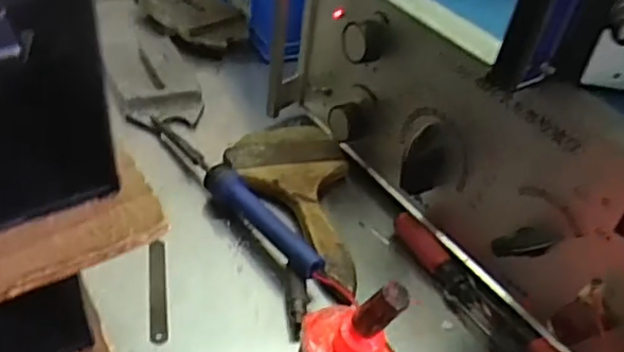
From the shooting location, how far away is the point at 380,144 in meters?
0.53

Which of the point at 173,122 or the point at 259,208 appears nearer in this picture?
the point at 259,208

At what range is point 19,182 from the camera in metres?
0.34

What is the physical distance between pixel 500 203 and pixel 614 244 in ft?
0.26

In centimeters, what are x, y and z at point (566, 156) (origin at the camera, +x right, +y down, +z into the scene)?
(14.6, -1.0, 38.5)

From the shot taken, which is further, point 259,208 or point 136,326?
point 259,208

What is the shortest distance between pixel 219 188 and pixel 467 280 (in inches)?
7.71

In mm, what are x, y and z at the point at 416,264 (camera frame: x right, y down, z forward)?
(77, 67, 484)

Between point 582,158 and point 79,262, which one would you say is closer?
point 79,262

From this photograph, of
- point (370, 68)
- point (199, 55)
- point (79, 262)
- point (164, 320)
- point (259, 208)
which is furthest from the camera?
point (199, 55)

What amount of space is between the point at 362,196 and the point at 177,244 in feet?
0.56

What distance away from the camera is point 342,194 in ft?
1.86

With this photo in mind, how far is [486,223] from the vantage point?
0.45m

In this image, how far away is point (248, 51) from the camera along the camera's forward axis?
28.48 inches

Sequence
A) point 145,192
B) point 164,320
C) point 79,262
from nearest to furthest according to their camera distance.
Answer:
1. point 79,262
2. point 145,192
3. point 164,320

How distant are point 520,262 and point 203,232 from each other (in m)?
0.23

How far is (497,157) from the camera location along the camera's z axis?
42.8 cm

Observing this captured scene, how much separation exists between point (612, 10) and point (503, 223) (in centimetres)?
14.5

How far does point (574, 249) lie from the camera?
397 mm

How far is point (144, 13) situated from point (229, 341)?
0.47 meters

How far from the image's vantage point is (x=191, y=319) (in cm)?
41.6

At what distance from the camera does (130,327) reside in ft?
1.33

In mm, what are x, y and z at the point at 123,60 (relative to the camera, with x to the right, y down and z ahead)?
(-188, -113, 640)
